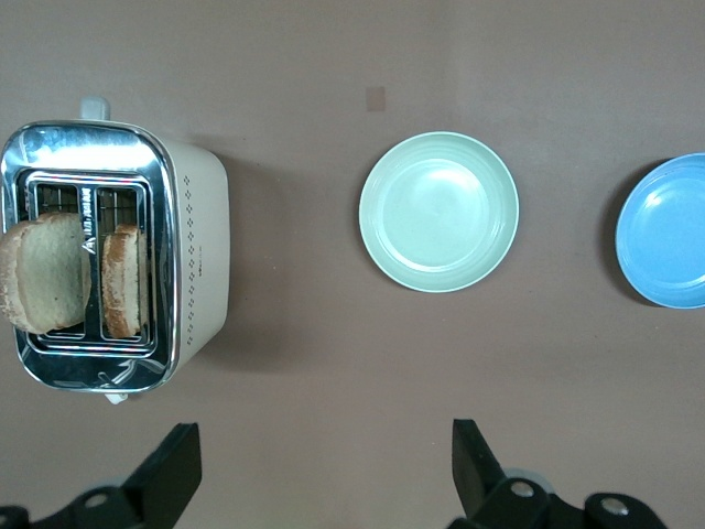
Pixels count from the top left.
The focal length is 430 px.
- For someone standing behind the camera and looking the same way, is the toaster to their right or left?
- left
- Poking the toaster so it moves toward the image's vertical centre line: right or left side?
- left
